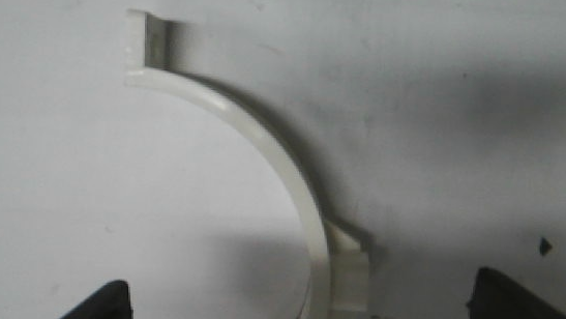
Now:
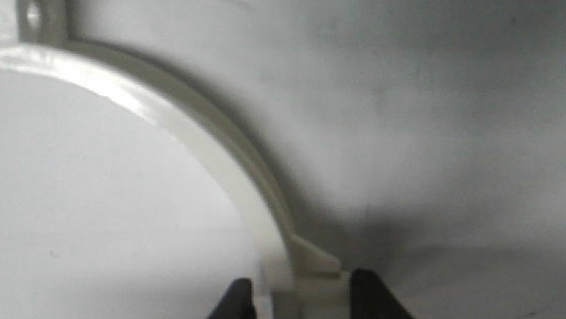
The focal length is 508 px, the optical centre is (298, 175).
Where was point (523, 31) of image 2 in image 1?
[472, 84]
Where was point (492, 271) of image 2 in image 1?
[448, 263]
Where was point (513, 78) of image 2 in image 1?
[465, 116]
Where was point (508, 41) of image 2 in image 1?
[461, 90]
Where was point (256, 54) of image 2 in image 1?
[282, 86]
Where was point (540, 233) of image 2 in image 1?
[485, 235]
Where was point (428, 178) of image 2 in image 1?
[402, 186]
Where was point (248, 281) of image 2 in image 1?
on the gripper
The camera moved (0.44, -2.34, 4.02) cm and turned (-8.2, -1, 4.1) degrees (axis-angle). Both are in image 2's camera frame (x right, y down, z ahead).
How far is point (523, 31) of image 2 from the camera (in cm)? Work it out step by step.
Same point in image 1: (472, 84)
Lens distortion: small
Without the rotation = (472, 84) rotated by (8.2, 1, -4.1) degrees = (479, -8)
Disparity in x = 479 − 523 = -44 px
Pixels from centre = 479 − 298 = 181 px
Depth = (focal length × move right − pixels from centre × move ahead) ÷ disparity = (508 × 0.44 − 181 × 4.02) ÷ (-44) = (223.52 − 727.62) ÷ (-44) = -504.1 ÷ (-44) = 11.5 cm
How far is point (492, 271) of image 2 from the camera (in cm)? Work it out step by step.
Same point in image 1: (448, 263)
Lens distortion: small
Without the rotation = (448, 263) rotated by (8.2, 1, -4.1) degrees = (459, 179)
Disparity in y = 179 − 271 = -92 px
Pixels from centre = 179 − 175 = 4 px
Depth = (focal length × move down − pixels from centre × move ahead) ÷ disparity = (508 × (-2.34) − 4 × 4.02) ÷ (-92) = (-1188.72 − 16.08) ÷ (-92) = -1204.8 ÷ (-92) = 13.1 cm
